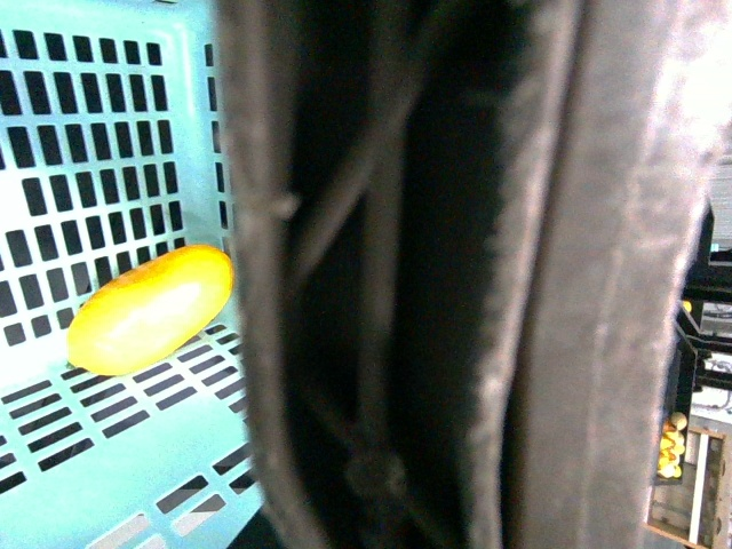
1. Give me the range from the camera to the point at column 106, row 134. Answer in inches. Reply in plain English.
The camera is separated from the point at column 106, row 134 by 10.4 in.
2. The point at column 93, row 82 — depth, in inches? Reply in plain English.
Measured from the camera, the point at column 93, row 82 is 9.9 in away.
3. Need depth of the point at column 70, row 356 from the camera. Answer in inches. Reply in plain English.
Relative to the camera, the point at column 70, row 356 sits at a depth of 11.1 in.
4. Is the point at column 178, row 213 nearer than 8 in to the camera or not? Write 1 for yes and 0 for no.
0
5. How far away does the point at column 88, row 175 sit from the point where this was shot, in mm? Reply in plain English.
From the viewpoint of this photo, the point at column 88, row 175 is 263 mm away.
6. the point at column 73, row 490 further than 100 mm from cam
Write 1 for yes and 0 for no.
1
